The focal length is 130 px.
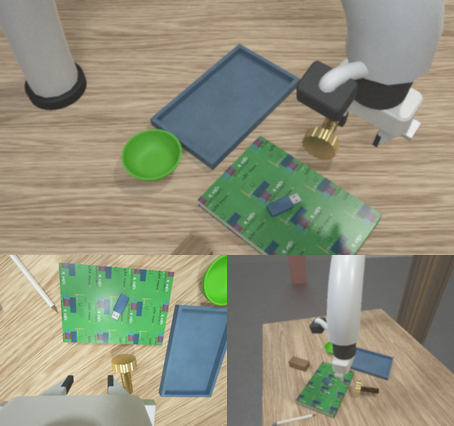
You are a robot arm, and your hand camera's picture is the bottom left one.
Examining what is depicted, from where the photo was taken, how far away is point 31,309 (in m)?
0.23

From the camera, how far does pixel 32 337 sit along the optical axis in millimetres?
244

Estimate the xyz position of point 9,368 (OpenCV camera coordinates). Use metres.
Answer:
(-0.208, 0.055, 0.257)

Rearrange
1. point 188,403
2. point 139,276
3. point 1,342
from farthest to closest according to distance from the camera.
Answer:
point 188,403, point 1,342, point 139,276

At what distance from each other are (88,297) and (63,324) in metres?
0.07

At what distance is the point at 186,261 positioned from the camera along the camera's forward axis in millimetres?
227

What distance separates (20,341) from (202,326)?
14.16 inches

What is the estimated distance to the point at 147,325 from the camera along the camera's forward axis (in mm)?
237

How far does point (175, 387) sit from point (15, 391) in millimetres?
354

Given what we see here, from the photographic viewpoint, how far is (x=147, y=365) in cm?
27.9

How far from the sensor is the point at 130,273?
0.692 feet

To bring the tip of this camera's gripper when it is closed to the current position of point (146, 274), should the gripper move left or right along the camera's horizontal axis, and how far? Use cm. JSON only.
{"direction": "right", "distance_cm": 7.9}

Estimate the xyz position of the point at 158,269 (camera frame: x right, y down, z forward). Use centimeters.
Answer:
(8.1, -12.6, 22.7)

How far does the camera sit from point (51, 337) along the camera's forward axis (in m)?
0.25

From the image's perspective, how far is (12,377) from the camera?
26.3 centimetres

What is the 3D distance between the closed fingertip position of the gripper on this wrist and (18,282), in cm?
21.1

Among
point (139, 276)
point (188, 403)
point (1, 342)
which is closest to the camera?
point (139, 276)

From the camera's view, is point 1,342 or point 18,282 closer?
point 18,282

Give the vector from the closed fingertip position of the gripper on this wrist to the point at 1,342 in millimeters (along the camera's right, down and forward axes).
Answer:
(-188, -37, 105)

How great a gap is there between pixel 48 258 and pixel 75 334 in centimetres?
13.2

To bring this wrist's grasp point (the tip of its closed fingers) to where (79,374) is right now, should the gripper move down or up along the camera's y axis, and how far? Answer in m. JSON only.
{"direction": "down", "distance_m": 0.032}

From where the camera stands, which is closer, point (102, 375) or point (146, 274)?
point (146, 274)

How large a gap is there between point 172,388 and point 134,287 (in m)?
0.24

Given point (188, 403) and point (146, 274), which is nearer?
point (146, 274)

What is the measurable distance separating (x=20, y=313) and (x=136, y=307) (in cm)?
20.9

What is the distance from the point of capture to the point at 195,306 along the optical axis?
0.773ft

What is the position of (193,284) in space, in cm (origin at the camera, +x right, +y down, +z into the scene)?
(14.9, -10.3, 23.9)
